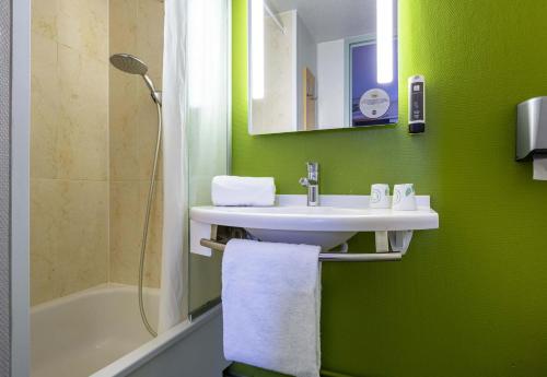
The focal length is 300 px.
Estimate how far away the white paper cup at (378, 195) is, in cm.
101.1
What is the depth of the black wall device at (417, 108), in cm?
99.5
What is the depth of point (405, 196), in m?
0.914
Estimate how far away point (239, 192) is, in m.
1.078
